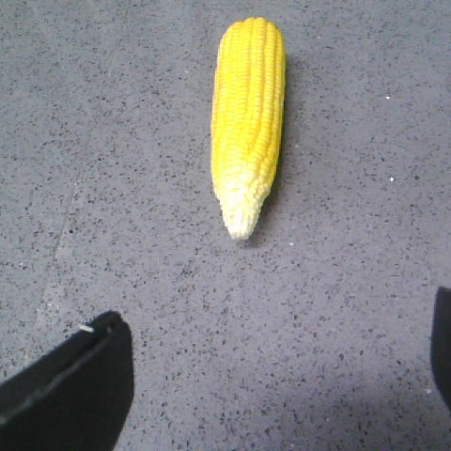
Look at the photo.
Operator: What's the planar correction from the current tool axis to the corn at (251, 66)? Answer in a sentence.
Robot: Move the gripper 0.9 in to the left and 2.1 in up.
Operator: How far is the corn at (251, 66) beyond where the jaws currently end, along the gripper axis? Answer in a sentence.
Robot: Along the gripper's pointing direction, the corn at (251, 66) lies ahead of the fingertips by 9.4 in.
